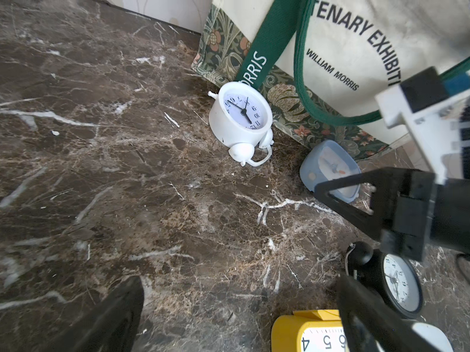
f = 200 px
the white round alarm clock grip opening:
3.5 inches.
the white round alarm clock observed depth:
11.2 inches.
